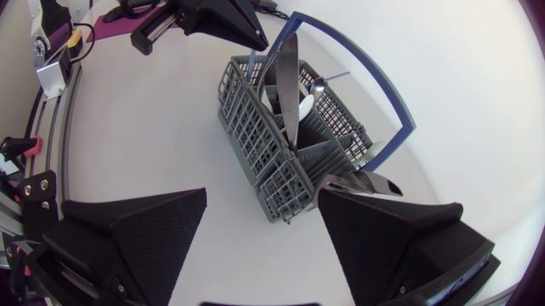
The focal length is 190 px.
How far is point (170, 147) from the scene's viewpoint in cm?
26.7

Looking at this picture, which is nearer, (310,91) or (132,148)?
(132,148)

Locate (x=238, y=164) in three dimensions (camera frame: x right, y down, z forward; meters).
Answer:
(-0.040, 0.033, 0.296)

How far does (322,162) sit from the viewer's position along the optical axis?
0.25 meters

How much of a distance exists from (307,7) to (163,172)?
950mm

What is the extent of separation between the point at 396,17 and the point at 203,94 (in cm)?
70.9

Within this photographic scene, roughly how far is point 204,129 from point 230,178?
0.311 ft

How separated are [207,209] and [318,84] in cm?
25.1

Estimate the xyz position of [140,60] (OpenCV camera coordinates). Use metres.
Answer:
(-0.281, -0.188, 0.345)

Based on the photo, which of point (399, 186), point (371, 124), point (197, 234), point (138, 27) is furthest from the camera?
point (371, 124)

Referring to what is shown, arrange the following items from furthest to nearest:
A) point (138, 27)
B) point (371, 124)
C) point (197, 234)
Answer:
point (371, 124)
point (197, 234)
point (138, 27)

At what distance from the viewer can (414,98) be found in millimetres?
519

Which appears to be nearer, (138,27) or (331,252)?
(138,27)

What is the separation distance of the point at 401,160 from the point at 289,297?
52.0 cm

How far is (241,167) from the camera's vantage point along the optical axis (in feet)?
0.96

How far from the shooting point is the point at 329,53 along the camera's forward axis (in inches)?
30.00

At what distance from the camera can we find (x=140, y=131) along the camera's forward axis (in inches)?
10.26

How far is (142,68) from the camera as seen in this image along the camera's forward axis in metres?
0.34

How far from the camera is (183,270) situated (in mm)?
180

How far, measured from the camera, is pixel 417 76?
0.49 metres

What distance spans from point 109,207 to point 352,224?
98 mm

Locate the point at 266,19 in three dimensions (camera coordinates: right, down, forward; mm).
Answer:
(10, -569, 762)

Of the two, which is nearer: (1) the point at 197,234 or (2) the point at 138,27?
(2) the point at 138,27
